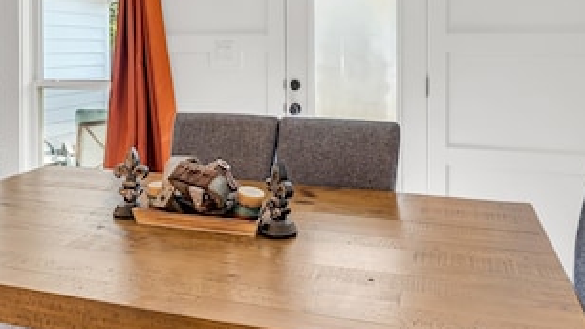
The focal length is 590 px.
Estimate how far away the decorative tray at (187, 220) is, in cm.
161.5
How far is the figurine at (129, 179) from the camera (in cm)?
175.6
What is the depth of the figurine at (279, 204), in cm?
155.2
